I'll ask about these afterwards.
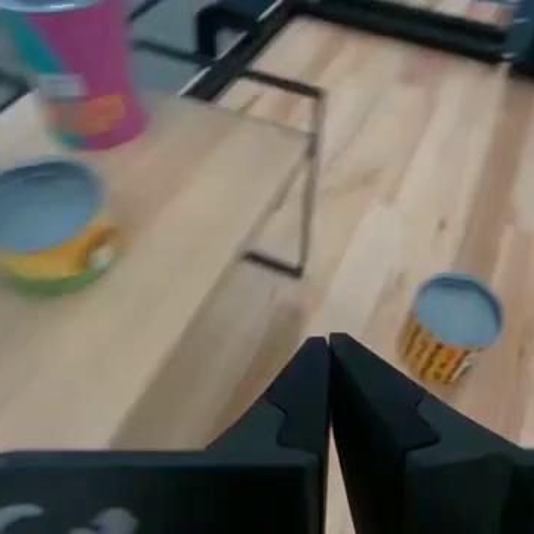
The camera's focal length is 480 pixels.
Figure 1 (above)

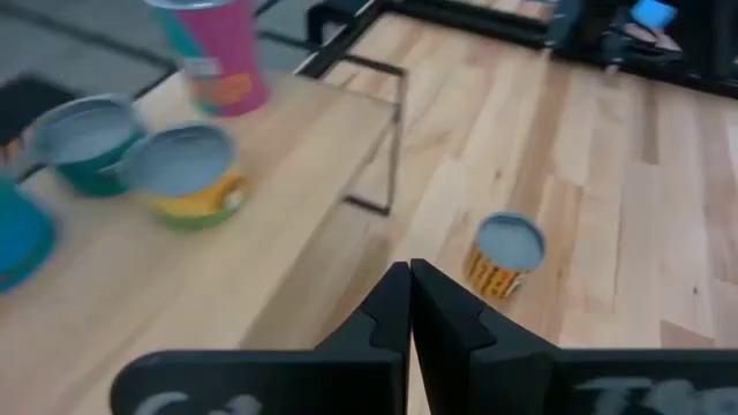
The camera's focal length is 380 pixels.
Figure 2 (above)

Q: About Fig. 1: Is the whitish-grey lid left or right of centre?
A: right
